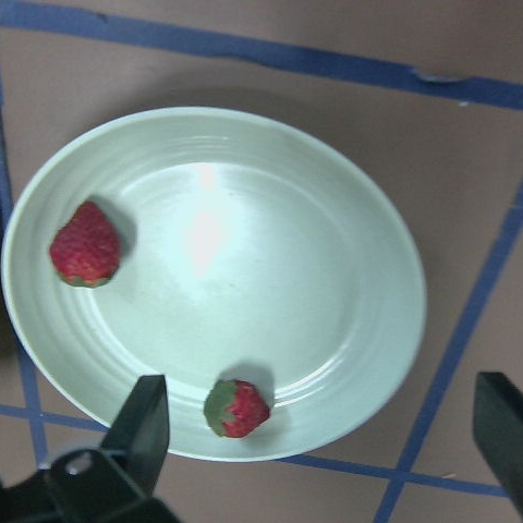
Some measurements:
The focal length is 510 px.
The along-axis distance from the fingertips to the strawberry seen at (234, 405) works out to 9.7 centimetres.
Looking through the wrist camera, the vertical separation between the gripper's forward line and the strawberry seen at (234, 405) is 5.9 centimetres down.
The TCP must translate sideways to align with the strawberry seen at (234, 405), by 3.9 centimetres left.
